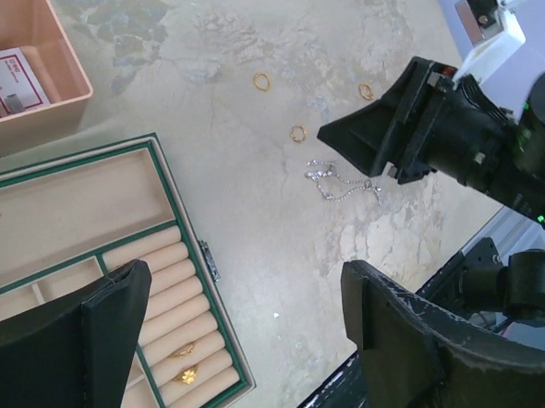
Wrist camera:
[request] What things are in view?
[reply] Jewelry box, rings, silver chain, pink bin, robot arm, table.
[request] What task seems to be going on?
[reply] The robot seems to be putting jewelry away into a jewelry box.
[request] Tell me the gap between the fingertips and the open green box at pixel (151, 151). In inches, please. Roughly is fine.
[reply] Something like 8 inches.
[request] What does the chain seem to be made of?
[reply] It seems to be made of silver-coloured metal.
